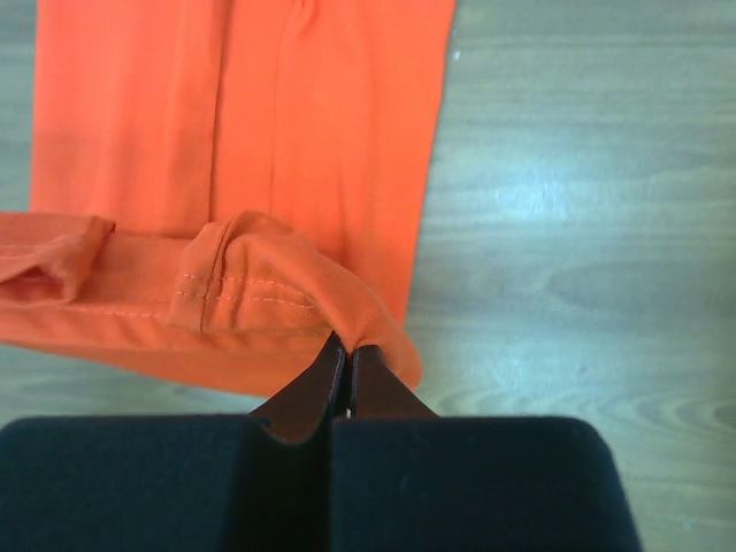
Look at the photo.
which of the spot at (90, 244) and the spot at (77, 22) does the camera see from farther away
The spot at (77, 22)
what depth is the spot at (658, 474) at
0.250 meters
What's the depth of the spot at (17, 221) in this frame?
0.163 meters
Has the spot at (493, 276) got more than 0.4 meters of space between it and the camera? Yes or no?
No
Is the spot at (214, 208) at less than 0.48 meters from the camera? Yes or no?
Yes
